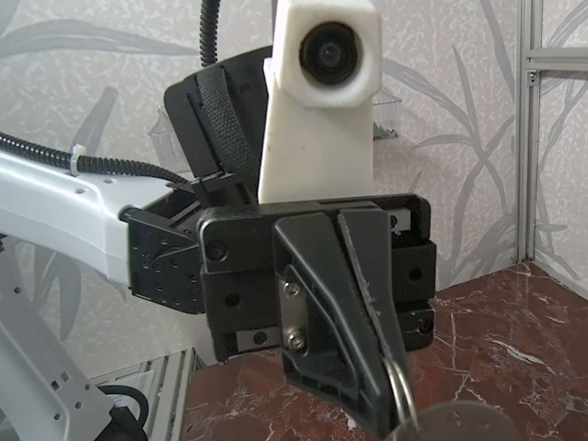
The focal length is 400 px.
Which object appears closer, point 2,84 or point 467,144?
point 2,84

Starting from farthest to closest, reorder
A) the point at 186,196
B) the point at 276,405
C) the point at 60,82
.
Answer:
the point at 60,82, the point at 276,405, the point at 186,196

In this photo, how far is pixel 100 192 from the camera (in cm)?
29.5

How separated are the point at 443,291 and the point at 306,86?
71.2 cm

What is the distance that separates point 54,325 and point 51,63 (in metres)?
0.394

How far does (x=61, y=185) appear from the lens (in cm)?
29.9

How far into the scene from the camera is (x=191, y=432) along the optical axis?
24.67 inches

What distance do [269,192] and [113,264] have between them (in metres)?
0.151

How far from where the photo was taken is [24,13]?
2.105ft

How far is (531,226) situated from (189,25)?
0.734 meters

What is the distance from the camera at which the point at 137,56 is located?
667mm

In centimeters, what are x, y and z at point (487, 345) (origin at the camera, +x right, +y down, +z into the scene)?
(31.8, 19.4, 60.1)

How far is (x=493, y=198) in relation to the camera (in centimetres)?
79.6

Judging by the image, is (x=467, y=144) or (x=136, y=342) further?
(x=136, y=342)

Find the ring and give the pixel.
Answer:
(402, 392)

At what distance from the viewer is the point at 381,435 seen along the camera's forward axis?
9.9cm

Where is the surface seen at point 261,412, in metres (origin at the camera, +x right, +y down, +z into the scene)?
(-0.043, 0.272, 0.620)

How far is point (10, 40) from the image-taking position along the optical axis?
0.651 meters
